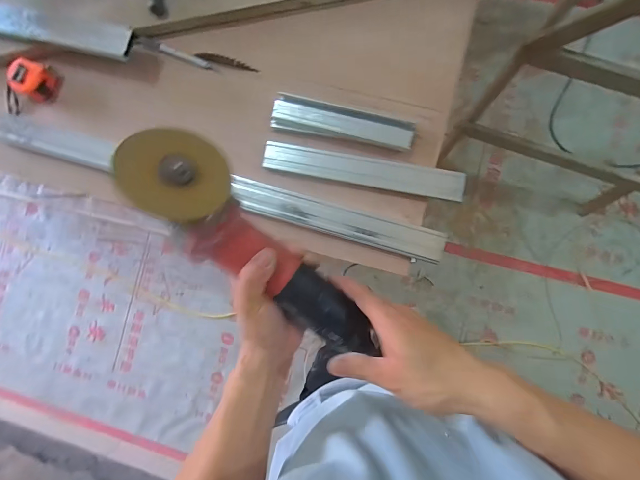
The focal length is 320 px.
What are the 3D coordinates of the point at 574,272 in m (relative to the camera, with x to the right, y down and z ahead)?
(0.950, 0.122, 1.181)

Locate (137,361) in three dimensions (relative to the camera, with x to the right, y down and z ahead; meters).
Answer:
(-0.770, 0.513, 1.336)

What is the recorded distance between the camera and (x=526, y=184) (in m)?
1.198

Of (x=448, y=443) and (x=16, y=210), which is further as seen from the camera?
(x=16, y=210)

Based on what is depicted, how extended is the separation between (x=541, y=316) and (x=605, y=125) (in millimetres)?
743

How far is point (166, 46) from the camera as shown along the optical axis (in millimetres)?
585

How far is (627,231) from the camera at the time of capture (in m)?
1.153

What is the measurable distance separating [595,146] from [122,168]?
5.084ft

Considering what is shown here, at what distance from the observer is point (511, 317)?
3.980 ft

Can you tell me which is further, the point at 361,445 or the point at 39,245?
the point at 39,245

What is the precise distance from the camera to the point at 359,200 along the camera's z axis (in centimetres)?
56.9

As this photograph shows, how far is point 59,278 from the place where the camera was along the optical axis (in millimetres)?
1401

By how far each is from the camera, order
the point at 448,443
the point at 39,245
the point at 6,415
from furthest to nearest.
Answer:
the point at 39,245 > the point at 6,415 > the point at 448,443

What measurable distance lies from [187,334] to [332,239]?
112.4cm

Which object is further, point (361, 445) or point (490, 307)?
point (490, 307)

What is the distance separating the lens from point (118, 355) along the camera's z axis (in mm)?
1343

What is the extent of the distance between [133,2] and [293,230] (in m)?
0.511

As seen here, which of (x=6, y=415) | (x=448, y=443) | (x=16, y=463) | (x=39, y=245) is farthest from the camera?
(x=39, y=245)

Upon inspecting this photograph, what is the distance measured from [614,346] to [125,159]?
158.3cm

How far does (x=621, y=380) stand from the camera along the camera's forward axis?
1186mm

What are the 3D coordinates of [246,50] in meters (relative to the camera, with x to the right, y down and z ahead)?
(-0.129, -0.332, 0.554)

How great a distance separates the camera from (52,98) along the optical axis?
607 millimetres

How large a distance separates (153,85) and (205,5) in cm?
17.0
